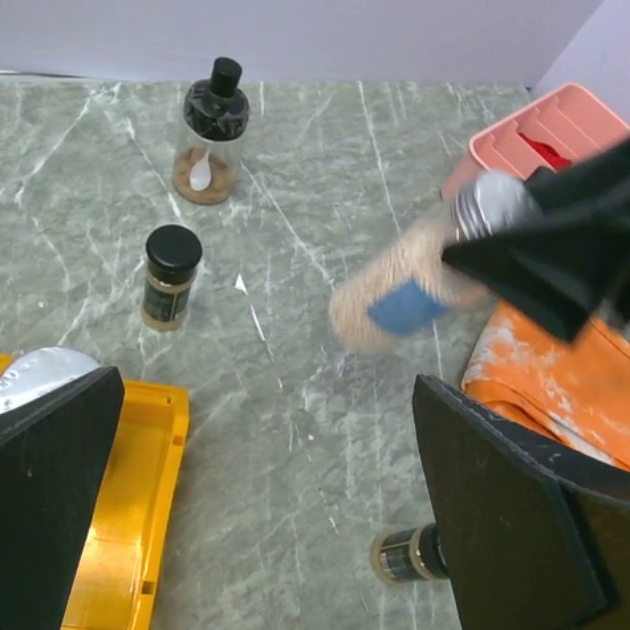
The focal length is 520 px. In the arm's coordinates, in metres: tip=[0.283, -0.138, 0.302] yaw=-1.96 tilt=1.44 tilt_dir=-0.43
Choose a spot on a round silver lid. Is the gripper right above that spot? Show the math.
Round silver lid: at (43, 370)
Where the gripper would land: (166, 538)
Error right in the image ~ -0.084 m
Error up in the image ~ 0.053 m
Image right, in the arm's axes = (cos(yaw), sin(yaw)) = (cos(-1.96), sin(-1.96)) = (-0.379, -0.925)
Image up, in the arm's axes = (-sin(yaw), cos(yaw)) = (0.925, -0.379)
Move = error right * image right + error up * image up = -0.084 * (-0.379, -0.925) + 0.053 * (0.925, -0.379) = (0.081, 0.058) m
Goal = tip + move = (0.283, -0.138) + (0.081, 0.058) = (0.364, -0.080) m
Length of the move = sqrt(0.081**2 + 0.058**2) = 0.100 m
Lined up (within 0.02 m)? 0.100 >= 0.02, so no
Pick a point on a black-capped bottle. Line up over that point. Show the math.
Black-capped bottle: at (216, 109)
Where the gripper would land: (166, 538)
Error right in the image ~ -0.012 m (as if seen from straight overhead; perspective puts the point's pixel right of the landing spot)
Error up in the image ~ 0.331 m
Image right, in the arm's axes = (cos(yaw), sin(yaw)) = (cos(-1.96), sin(-1.96)) = (-0.379, -0.925)
Image up, in the arm's axes = (-sin(yaw), cos(yaw)) = (0.925, -0.379)
Move = error right * image right + error up * image up = -0.012 * (-0.379, -0.925) + 0.331 * (0.925, -0.379) = (0.311, -0.114) m
Goal = tip + move = (0.283, -0.138) + (0.311, -0.114) = (0.594, -0.252) m
Length of the move = sqrt(0.311**2 + (-0.114)**2) = 0.331 m
Lined up before moving (within 0.02 m)? 0.331 >= 0.02, so no
